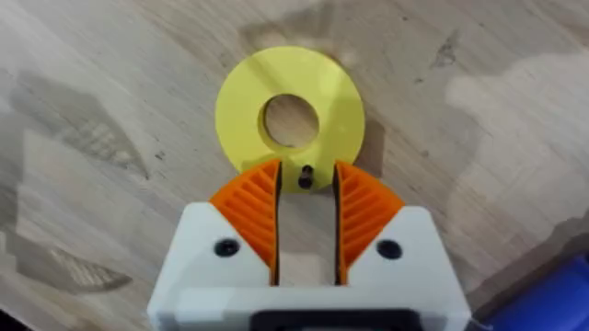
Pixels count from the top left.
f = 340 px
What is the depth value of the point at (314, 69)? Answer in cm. 19.1 centimeters or so.
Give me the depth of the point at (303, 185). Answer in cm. Depth: 20.8 centimeters.
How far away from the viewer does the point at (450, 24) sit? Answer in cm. Around 18.9 centimeters.
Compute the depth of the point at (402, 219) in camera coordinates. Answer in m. Around 0.156 meters.
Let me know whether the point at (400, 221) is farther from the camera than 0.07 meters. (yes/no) Yes
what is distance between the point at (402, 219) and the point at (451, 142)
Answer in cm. It's about 8.1 centimeters.
